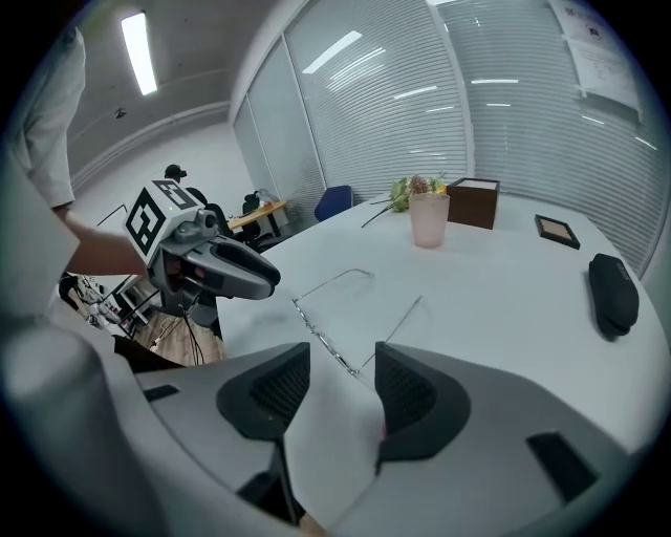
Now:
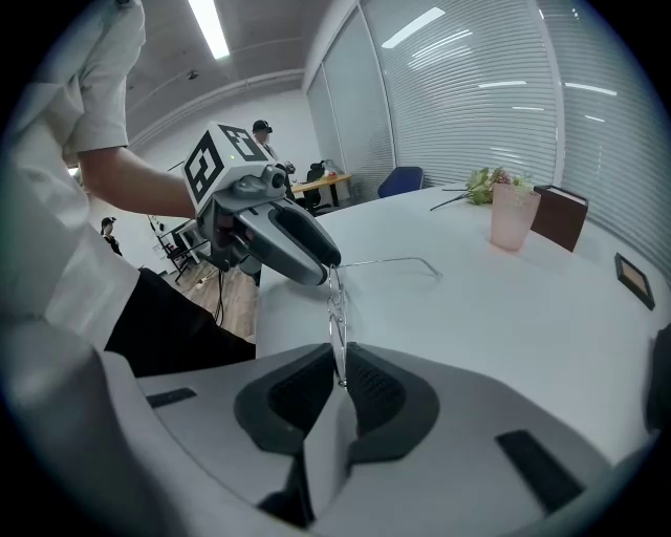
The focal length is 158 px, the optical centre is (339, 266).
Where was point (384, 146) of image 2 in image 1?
[312, 168]
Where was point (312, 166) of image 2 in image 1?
[247, 197]
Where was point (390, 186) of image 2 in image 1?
[324, 207]
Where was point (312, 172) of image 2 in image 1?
[247, 204]
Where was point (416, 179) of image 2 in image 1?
[347, 198]
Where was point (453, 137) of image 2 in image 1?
[373, 153]
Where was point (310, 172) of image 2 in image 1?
[245, 204]
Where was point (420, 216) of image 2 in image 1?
[354, 235]
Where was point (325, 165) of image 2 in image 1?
[259, 195]
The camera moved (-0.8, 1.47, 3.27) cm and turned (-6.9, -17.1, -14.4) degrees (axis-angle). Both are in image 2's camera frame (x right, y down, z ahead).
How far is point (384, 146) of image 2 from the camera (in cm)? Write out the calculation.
Match in image 1: (312, 168)
Lens distortion: too large to triangulate
Depth by eye ≈ 113.1 cm
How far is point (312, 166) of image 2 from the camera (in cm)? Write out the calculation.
Match in image 1: (247, 197)
Lens distortion: too large to triangulate
Depth by eye ≈ 263.2 cm
